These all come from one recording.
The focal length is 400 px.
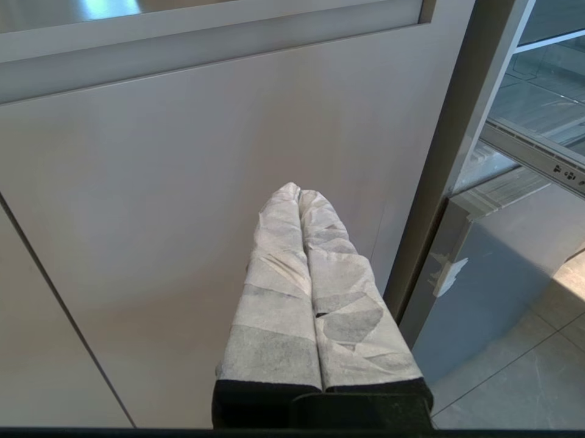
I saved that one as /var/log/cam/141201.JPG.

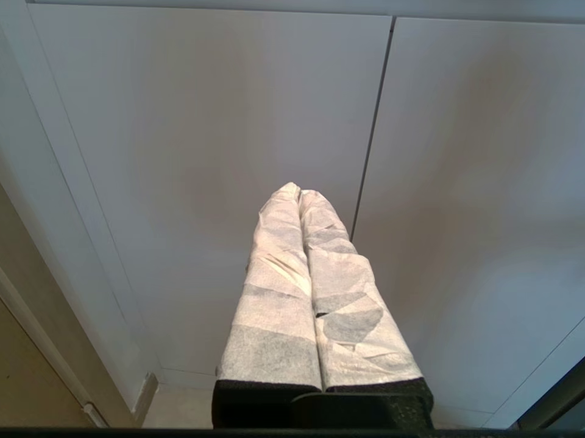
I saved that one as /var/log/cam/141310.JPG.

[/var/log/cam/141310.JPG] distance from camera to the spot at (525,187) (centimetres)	60.9
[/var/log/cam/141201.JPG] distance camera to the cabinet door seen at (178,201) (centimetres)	42.1
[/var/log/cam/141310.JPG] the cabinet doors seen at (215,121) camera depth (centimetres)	57.1
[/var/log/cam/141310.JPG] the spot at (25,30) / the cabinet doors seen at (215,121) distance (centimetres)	26.7
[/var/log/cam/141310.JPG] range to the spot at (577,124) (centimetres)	54.1
